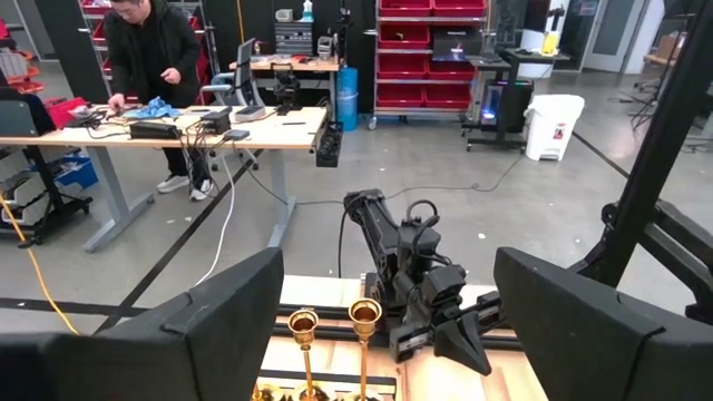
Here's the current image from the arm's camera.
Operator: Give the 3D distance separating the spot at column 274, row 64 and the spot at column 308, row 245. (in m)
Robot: 2.81 m.
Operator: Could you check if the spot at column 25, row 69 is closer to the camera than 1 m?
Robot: No.
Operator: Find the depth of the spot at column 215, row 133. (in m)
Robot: 2.08 m.
